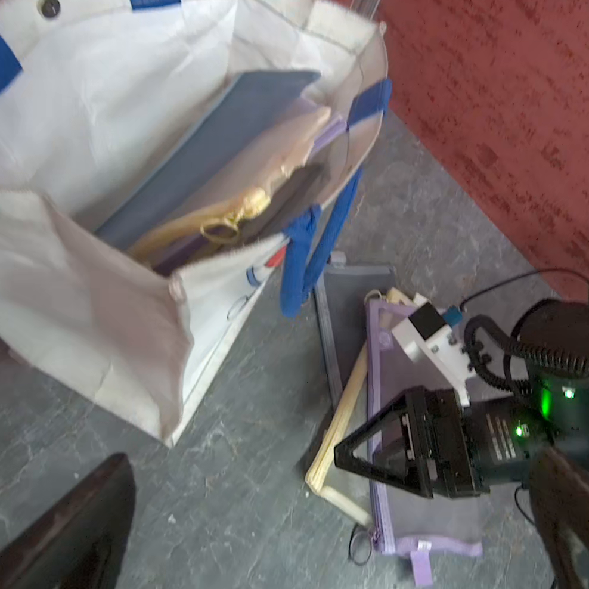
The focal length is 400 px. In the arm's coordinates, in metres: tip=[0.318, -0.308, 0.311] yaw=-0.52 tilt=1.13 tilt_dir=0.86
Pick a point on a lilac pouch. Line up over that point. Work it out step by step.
Lilac pouch: at (419, 524)
Spot straight below the gripper: (200, 529)
Offset right in the image ≈ 0.202 m
Offset up in the image ≈ 0.005 m
Image right, in the arm's axes = (cos(yaw), sin(yaw)) = (cos(-0.52), sin(-0.52)) = (0.868, -0.497)
Image up, in the arm's axes = (-sin(yaw), cos(yaw)) = (0.497, 0.868)
Move = offset right × image right + offset up × image up = 0.202 × (0.868, -0.497) + 0.005 × (0.497, 0.868) = (0.178, -0.096) m
Target = tip + move = (0.318, -0.308) + (0.178, -0.096) = (0.496, -0.404) m
Length of the move = √(0.178² + (-0.096)²) = 0.202 m
Lined up before the move (within 0.02 m)? 0.202 ≥ 0.02, so no
